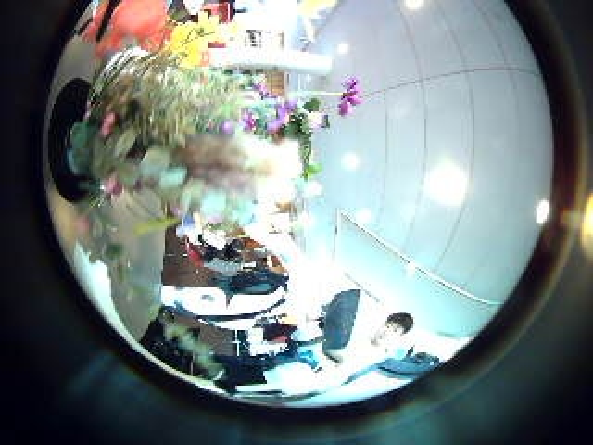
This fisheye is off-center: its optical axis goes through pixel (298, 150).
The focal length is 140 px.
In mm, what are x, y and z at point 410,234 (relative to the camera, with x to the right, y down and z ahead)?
(1490, 1119, 1357)

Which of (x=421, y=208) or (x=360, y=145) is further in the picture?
(x=360, y=145)

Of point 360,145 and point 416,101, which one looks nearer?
point 416,101

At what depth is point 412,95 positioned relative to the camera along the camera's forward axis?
1380 millimetres

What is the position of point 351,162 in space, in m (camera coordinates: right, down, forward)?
(1.026, 0.225, 2.653)

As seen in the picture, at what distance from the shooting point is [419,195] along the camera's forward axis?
1.325 meters

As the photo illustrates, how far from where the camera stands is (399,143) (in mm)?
1637

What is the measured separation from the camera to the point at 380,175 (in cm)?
195.1

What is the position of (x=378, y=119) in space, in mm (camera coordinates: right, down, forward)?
(1242, -484, 1967)

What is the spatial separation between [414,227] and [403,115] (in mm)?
1472

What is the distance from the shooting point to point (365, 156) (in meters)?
2.263

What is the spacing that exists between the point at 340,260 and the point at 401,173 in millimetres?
2644

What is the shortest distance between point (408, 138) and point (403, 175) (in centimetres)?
49.4

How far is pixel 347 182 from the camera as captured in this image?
2743 millimetres

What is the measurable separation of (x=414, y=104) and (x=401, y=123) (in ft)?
1.004

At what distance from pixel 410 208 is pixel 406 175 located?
448mm

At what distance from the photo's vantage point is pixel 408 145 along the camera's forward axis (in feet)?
4.921

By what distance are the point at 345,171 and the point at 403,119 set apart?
5.162ft

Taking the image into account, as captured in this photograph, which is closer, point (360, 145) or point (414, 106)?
point (414, 106)

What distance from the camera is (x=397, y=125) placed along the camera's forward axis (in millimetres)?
1651

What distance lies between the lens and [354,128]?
8.283ft
